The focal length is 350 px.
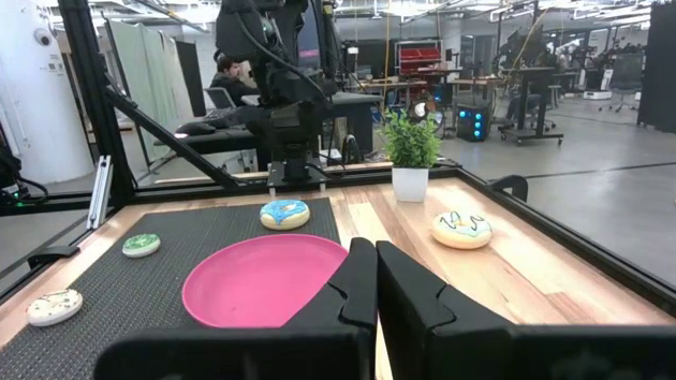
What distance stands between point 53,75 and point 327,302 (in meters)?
4.067

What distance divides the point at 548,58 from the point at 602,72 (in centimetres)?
54.4

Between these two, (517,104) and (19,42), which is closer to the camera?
(19,42)

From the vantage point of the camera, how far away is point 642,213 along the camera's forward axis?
86.06 inches

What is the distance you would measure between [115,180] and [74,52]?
0.805ft

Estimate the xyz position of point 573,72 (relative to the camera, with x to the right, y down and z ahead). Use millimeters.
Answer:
(2435, -1215, 3559)

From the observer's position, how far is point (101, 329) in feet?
1.185

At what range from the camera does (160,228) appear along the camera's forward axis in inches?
23.70

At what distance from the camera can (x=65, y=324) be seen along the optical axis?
370 mm

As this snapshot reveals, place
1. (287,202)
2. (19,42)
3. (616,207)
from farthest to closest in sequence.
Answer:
(19,42), (616,207), (287,202)

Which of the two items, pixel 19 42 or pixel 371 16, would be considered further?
pixel 371 16

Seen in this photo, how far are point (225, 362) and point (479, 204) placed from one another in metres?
0.655

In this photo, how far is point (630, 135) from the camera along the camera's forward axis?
3.481 metres

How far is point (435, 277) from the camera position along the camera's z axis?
0.258ft

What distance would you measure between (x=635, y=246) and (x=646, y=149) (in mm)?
1918

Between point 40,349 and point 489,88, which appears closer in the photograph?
point 40,349

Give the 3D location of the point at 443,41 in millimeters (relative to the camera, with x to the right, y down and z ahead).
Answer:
(1189, -1669, 3906)

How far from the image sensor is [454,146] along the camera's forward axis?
11.979 feet

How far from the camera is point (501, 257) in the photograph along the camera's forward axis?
1.507ft

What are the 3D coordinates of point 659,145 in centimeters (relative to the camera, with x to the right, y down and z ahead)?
(299.5, -41.5, 319.3)

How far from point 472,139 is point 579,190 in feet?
4.311

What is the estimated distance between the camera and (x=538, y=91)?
3658mm

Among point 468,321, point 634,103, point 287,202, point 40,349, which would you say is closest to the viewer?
point 468,321
